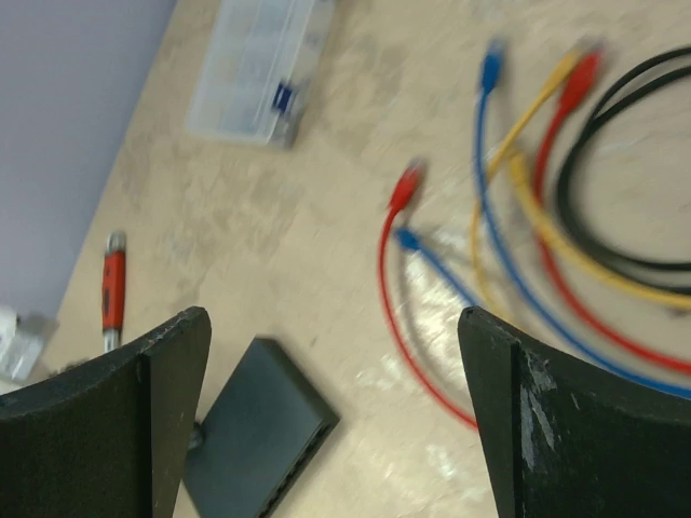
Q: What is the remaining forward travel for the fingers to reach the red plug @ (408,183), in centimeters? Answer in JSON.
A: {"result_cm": 20.2}
